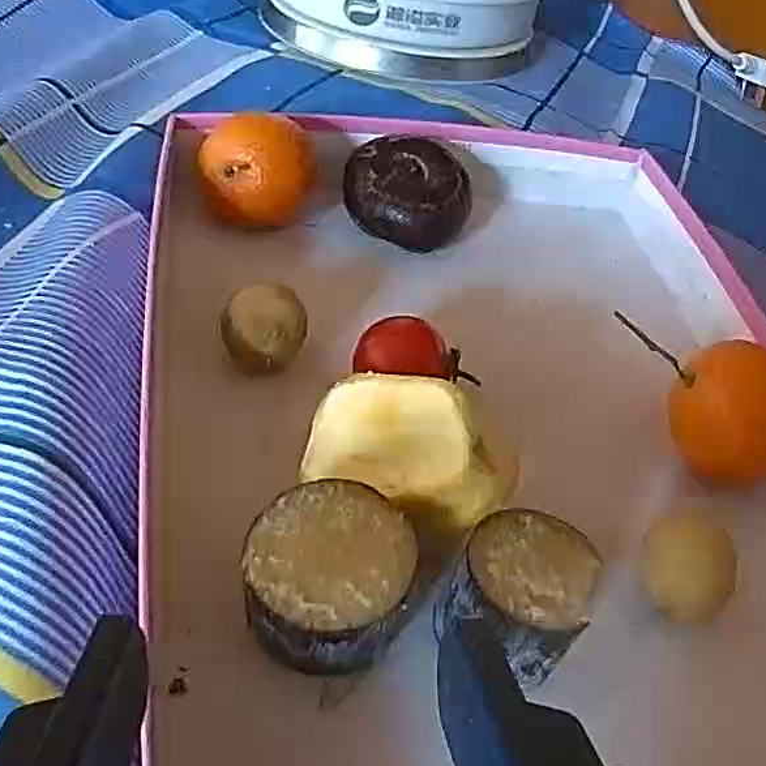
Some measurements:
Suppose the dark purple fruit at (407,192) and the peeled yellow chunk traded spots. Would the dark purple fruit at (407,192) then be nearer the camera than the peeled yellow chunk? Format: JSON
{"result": "yes"}

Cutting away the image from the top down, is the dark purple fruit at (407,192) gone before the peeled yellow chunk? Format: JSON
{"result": "yes"}

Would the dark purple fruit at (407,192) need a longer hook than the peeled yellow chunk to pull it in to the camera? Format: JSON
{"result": "yes"}

